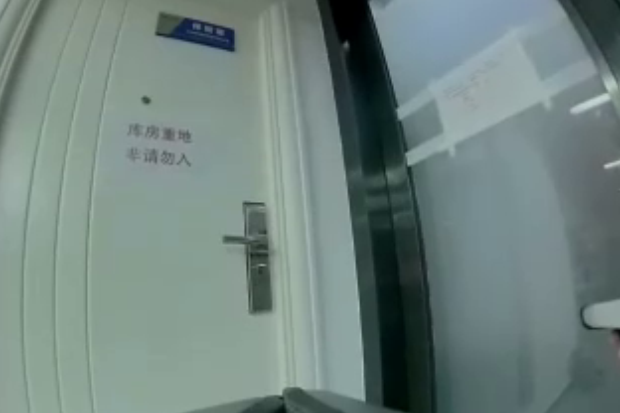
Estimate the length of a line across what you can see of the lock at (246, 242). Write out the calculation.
Physical size ~ 32.9 cm
Edge pixels: (244, 203), (250, 312)
Apparent size = sqrt((250 - 244)**2 + (312 - 203)**2) = 109 px
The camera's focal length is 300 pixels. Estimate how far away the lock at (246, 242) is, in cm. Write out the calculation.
Depth = focal length * physical size / apparent size = 300 * 32.9 / 109 = 90.6 cm
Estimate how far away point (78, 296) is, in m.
0.64
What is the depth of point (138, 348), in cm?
68.4
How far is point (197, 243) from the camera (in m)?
0.81
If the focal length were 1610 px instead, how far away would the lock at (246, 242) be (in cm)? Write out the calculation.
Depth = focal length * physical size / apparent size = 1610 * 32.9 / 109 = 486.0 cm
